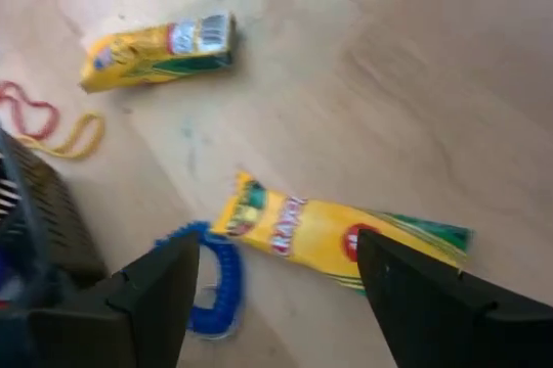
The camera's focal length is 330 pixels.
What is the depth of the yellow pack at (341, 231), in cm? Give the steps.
Physical span ≈ 2.7 cm
Edges: (330, 276), (348, 206)
Span in pixels = sqrt((348 - 330)^2 + (276 - 206)^2) = 72 px
Distance from the camera = focal length * physical span / span in pixels = 330 * 2.7 / 72 = 12.4 cm
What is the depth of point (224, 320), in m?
0.14
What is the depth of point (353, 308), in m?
0.14
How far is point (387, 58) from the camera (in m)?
0.16
